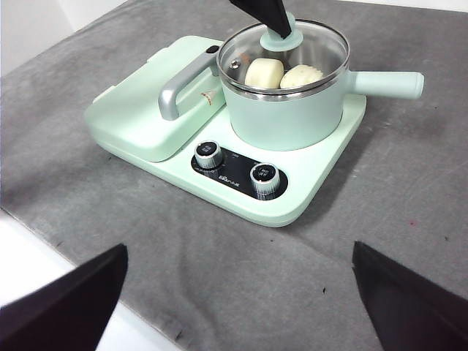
Input: How far is the buns at pixel (265,74) from the tool's pointing line, up or down, in the wrist camera image?
Output: 4.0 centimeters up in the wrist view.
Input: How far does the arm still need to advance before the fingertips are even with the buns at pixel (265,74)?
Output: Something like 32.8 centimeters.
Input: How far left/right must the TCP travel to sit in line with the buns at pixel (265,74)?
Output: Something like 3.1 centimeters right.
